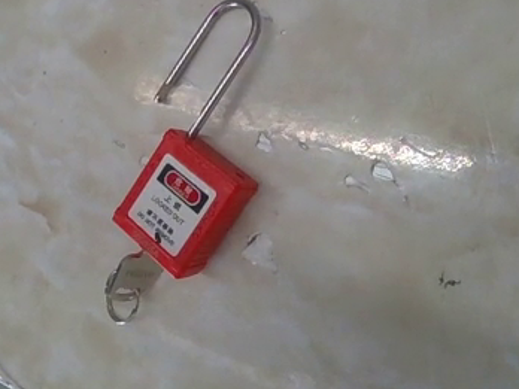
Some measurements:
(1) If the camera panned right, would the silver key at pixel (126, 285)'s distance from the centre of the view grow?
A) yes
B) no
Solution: A
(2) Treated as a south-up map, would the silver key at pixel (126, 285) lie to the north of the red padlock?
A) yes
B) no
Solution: A
